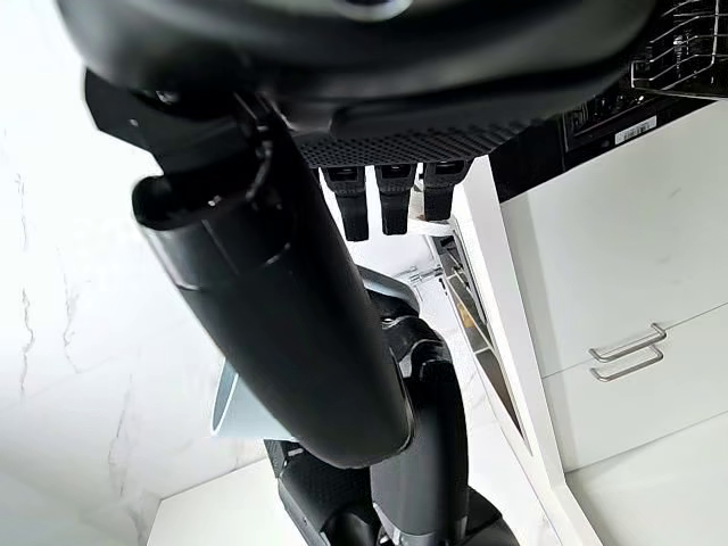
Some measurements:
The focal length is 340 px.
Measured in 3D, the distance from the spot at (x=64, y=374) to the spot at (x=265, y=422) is 51.2 in.
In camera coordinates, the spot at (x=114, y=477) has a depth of 52.7 in.
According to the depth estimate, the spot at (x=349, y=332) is 2.9 in from the camera.
